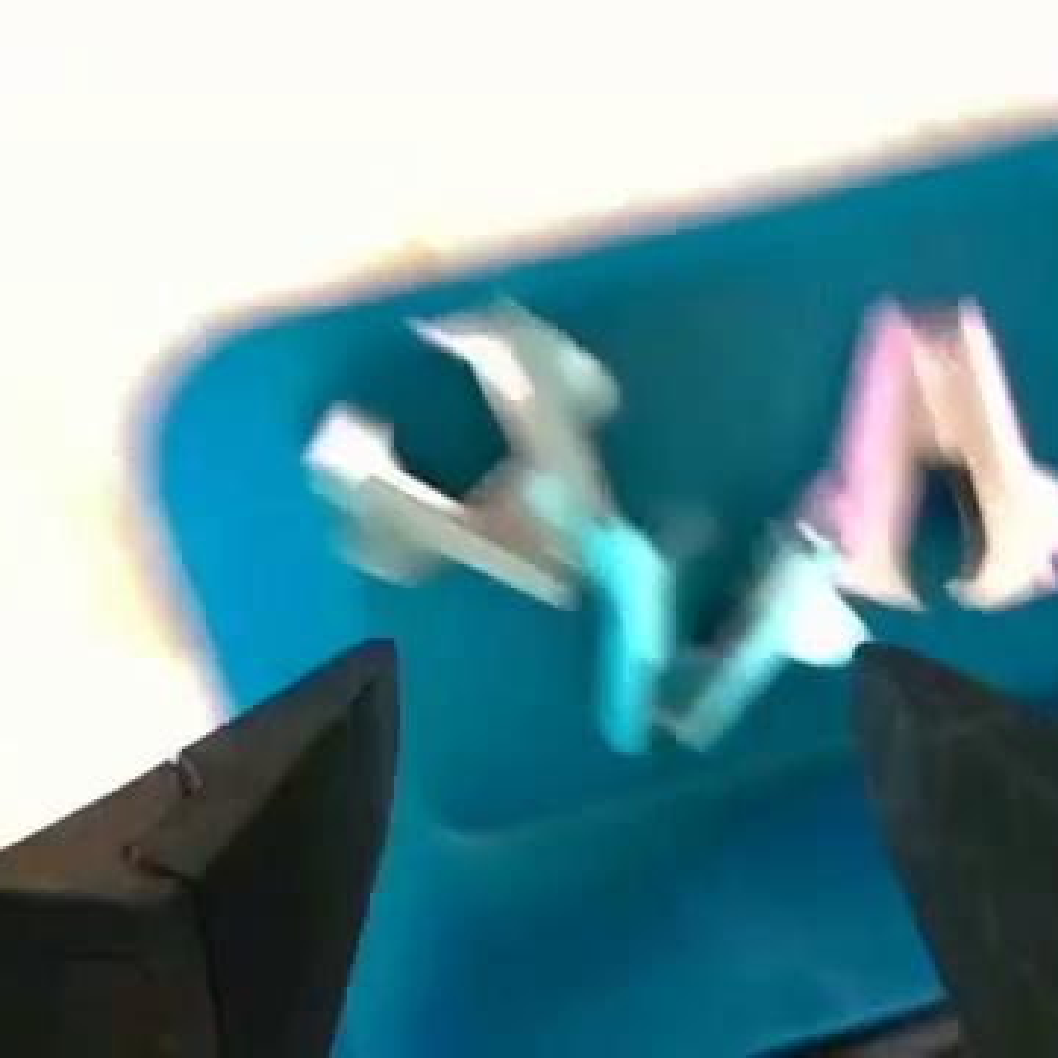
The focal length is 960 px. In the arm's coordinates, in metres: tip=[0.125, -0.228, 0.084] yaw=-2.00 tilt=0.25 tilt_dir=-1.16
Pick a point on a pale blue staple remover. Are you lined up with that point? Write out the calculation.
Pale blue staple remover: at (621, 601)
Going straight down, the gripper lands at: (535, 579)
Gap right in the picture ≈ 0.014 m
Gap up in the picture ≈ -0.001 m
Picture right, in the arm's axes = (cos(yaw), sin(yaw)) = (cos(-2.00), sin(-2.00)) = (-0.416, -0.909)
Picture up, in the arm's axes = (-sin(yaw), cos(yaw)) = (0.909, -0.416)
Move = gap right × picture right + gap up × picture up = 0.014 × (-0.416, -0.909) + (-0.001) × (0.909, -0.416) = (-0.007, -0.012) m
Goal = tip + move = (0.125, -0.228) + (-0.007, -0.012) = (0.118, -0.240) m
Length of the move = √((-0.007)² + (-0.012)²) = 0.014 m
Lined up (within 0.02 m)? 0.014 < 0.02, so yes
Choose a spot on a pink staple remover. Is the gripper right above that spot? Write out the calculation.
Pink staple remover: at (933, 468)
Going straight down, the gripper lands at: (535, 579)
Gap right in the picture ≈ 0.080 m
Gap up in the picture ≈ 0.019 m
Picture right, in the arm's axes = (cos(yaw), sin(yaw)) = (cos(-2.00), sin(-2.00)) = (-0.416, -0.909)
Picture up, in the arm's axes = (-sin(yaw), cos(yaw)) = (0.909, -0.416)
Move = gap right × picture right + gap up × picture up = 0.080 × (-0.416, -0.909) + 0.019 × (0.909, -0.416) = (-0.016, -0.081) m
Goal = tip + move = (0.125, -0.228) + (-0.016, -0.081) = (0.109, -0.309) m
Length of the move = √((-0.016)² + (-0.081)²) = 0.083 m
Lined up (within 0.02 m)? 0.083 ≥ 0.02, so no
